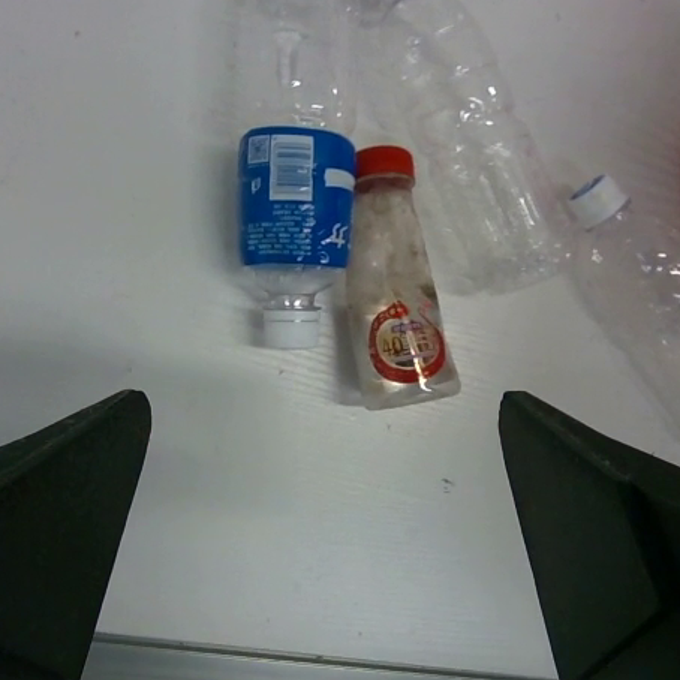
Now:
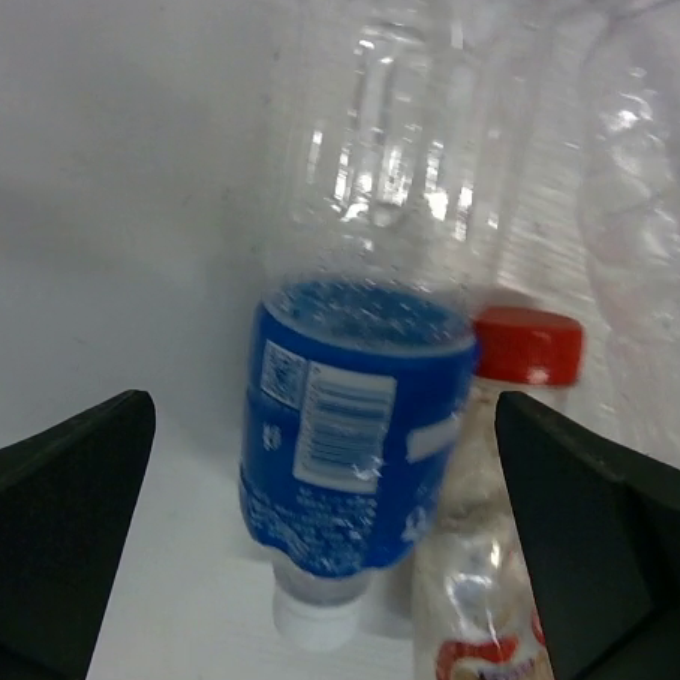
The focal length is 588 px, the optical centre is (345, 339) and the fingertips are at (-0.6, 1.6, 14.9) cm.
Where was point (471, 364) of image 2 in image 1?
[352, 147]
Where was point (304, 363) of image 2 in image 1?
[269, 137]
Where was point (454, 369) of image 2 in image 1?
[343, 143]
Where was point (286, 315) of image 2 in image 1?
[258, 126]
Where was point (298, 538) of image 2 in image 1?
[276, 239]
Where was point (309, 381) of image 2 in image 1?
[272, 144]
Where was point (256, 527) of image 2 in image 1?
[251, 251]
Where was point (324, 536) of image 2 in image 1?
[289, 231]
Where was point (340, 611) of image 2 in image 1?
[309, 314]
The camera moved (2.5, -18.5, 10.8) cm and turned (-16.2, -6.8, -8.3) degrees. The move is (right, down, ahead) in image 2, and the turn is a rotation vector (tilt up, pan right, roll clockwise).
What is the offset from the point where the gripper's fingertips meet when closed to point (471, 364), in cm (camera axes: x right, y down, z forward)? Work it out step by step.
Match in image 1: (352, 147)
Lens distortion: small
Corrected for the turn = (352, 147) rotated by (16.2, 6.8, 8.3) degrees = (475, -56)
Shift in y = -56 − 364 = -420 px
Pixels from centre = -56 − 339 = -395 px
Depth = (focal length × move down − pixels from centre × move ahead) / shift = (588 × (-18.5) − (-395) × 10.8) / (-420) = (-10878 − (-4266)) / (-420) = -6612 / (-420) = 15.7 cm
Right of the camera = (x − centre x) × depth / focal length = (471 − 345) × 15.7 / 588 = 3.4 cm
Down from the camera = (y − centre y) × depth / focal length = (364 − 339) × 15.7 / 588 = 0.7 cm
Offset = (right, down, depth) − fingertips = (3.4, 0.7, 15.7) − (-0.6, 1.6, 14.9) = (4.0, -0.9, 0.8) cm
Would the fingertips close on that exact spot? maybe
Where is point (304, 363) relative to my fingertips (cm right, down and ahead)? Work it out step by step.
Match in image 1: (269, 137)
Lens distortion: small
Corrected for the turn = (269, 137) rotated by (16.2, 6.8, 8.3) degrees = (381, -78)
Shift in y = -78 − 363 = -441 px
Pixels from centre = -78 − 339 = -417 px
Depth = (focal length × move down − pixels from centre × move ahead) / shift = (588 × (-18.5) − (-417) × 10.8) / (-441) = (-10878 − (-4503.6)) / (-441) = -6374.4 / (-441) = 14.5 cm
Right of the camera = (x − centre x) × depth / focal length = (304 − 345) × 14.5 / 588 = -1.0 cm
Down from the camera = (y − centre y) × depth / focal length = (363 − 339) × 14.5 / 588 = 0.6 cm
Offset = (right, down, depth) − fingertips = (-1.0, 0.6, 14.5) − (-0.6, 1.6, 14.9) = (-0.4, -1.0, -0.4) cm
Would the fingertips close on that exact spot? maybe
